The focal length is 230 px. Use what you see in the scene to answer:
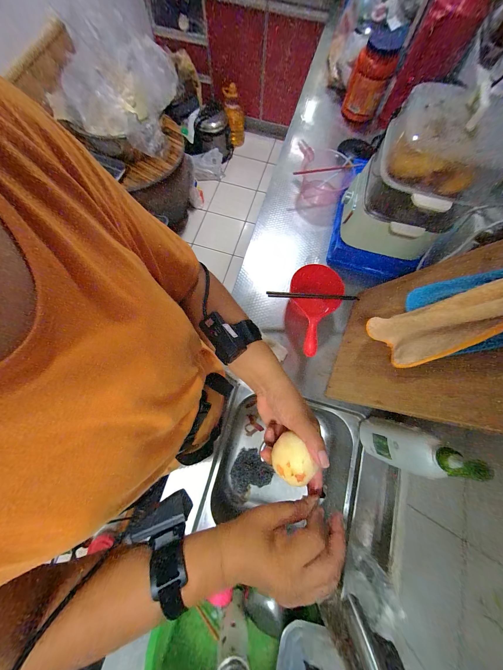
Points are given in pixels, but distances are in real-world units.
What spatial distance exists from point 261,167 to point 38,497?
2.220 m

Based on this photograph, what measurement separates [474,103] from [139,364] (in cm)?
65.9

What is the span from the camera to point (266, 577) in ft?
0.744

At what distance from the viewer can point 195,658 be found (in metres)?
0.513

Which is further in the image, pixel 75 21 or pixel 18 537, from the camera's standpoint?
pixel 75 21

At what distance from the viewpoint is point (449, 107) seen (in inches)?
15.48

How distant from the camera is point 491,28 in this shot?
64.9cm

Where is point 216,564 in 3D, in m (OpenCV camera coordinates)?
(-0.038, 0.248, 0.245)

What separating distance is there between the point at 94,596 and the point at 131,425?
0.184 metres

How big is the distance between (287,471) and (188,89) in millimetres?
2170

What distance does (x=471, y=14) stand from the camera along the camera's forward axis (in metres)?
0.589

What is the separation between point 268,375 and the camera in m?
0.310

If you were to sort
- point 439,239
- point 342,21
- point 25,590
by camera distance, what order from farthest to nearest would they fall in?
point 342,21, point 439,239, point 25,590

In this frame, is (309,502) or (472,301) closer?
(309,502)

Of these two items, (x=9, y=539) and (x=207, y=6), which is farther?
(x=207, y=6)

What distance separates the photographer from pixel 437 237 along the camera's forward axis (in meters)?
0.534

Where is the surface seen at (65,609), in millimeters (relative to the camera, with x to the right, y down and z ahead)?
(-180, 265, 219)

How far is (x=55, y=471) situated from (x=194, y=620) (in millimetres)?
718

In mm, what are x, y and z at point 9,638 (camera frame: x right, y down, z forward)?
(-209, 262, 196)

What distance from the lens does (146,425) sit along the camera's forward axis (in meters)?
0.237

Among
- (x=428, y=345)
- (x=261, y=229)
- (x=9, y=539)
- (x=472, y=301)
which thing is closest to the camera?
(x=9, y=539)

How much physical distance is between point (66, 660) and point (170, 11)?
2750 mm

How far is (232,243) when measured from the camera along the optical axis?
6.013ft
